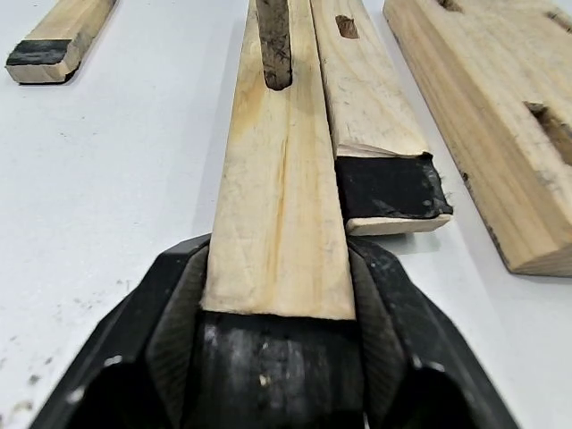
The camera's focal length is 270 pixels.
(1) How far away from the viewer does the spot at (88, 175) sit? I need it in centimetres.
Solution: Roughly 11.2 centimetres from the viewpoint.
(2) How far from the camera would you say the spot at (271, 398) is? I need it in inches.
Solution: About 2.6 inches.
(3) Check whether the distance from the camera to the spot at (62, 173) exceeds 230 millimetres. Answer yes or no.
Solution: No
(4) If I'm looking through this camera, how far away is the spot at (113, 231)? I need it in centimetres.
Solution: 10.1 centimetres.
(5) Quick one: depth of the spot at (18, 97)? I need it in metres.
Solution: Its depth is about 0.131 metres.
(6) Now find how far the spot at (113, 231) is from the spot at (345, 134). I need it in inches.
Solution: The distance is about 3.7 inches.
